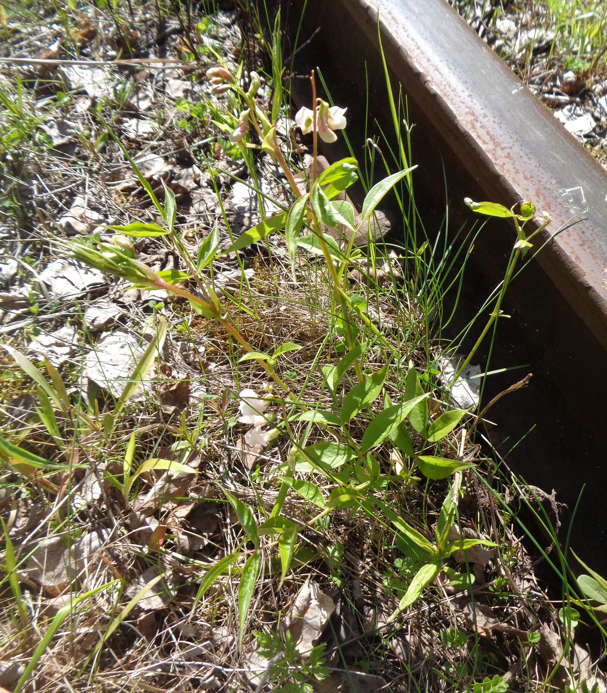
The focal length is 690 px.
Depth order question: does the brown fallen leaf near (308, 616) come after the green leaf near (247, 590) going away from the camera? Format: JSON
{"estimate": true}
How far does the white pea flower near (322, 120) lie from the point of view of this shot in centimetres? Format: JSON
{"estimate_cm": 39.6}
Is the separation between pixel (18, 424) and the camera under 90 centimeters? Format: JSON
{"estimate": true}
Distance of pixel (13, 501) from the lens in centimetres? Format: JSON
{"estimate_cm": 48.9}
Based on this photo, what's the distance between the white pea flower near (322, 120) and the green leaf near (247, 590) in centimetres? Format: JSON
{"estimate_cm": 26.2}
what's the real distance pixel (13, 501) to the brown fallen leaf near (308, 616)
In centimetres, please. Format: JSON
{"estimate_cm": 22.5}
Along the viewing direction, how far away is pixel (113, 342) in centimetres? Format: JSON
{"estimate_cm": 56.0}
